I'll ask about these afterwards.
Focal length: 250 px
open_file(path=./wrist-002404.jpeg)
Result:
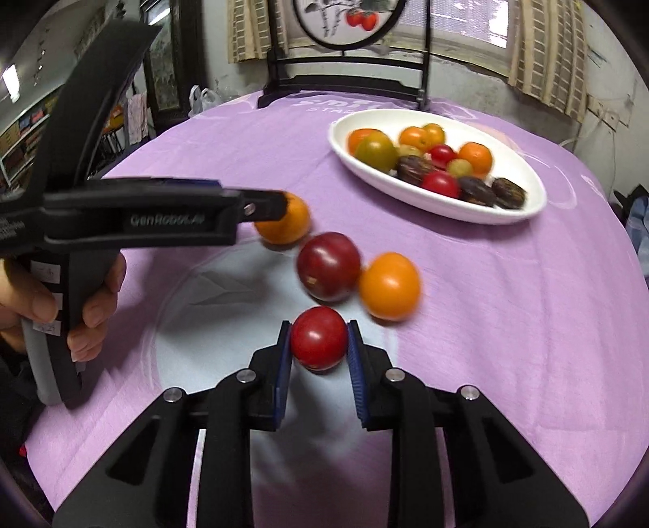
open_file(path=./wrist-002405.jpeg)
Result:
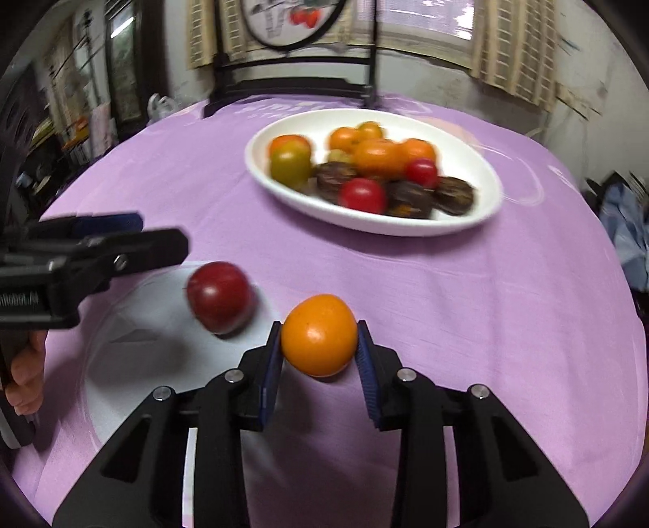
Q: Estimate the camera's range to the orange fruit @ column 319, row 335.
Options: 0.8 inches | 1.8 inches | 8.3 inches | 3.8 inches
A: 3.8 inches
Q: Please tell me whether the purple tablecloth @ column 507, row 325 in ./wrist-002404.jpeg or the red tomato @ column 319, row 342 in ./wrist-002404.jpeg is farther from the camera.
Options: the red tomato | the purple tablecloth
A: the purple tablecloth
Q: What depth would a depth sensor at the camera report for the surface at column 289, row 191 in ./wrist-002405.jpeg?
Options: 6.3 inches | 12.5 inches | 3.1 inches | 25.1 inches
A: 6.3 inches
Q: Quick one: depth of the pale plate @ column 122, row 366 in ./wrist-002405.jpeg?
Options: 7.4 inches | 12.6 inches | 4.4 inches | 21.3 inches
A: 4.4 inches
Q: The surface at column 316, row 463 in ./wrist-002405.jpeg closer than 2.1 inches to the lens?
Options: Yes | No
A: No
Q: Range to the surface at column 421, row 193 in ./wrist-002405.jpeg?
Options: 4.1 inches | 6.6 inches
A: 6.6 inches
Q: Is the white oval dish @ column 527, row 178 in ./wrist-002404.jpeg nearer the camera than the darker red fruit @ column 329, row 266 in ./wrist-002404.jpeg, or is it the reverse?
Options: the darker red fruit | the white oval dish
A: the darker red fruit
